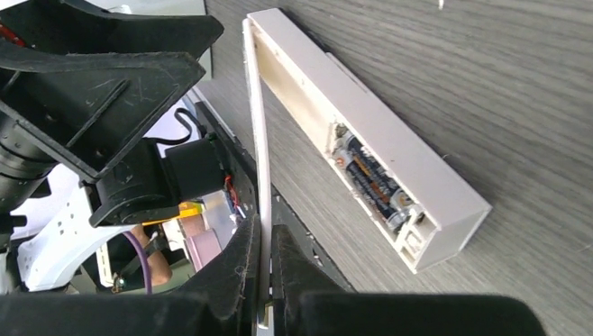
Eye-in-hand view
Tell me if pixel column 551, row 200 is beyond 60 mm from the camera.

Yes

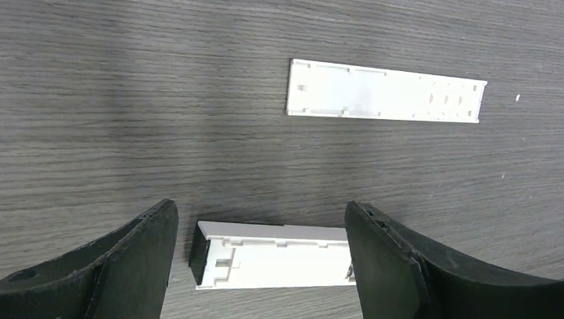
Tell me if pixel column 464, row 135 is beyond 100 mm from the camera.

Yes

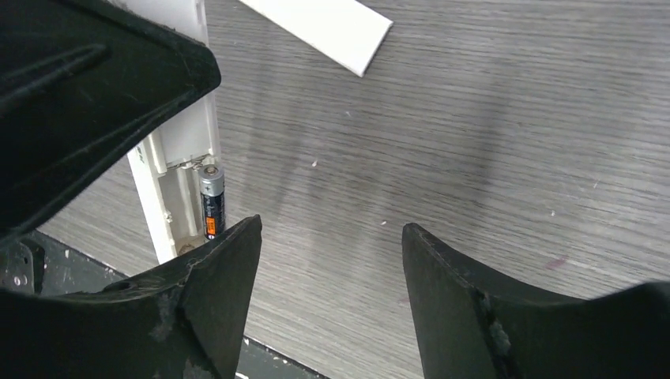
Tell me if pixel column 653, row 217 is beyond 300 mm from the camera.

No

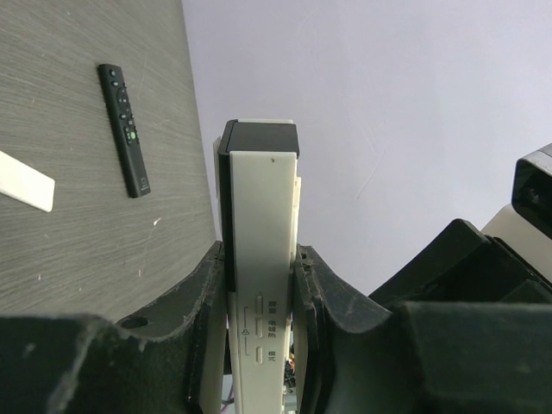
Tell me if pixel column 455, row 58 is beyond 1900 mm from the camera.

No

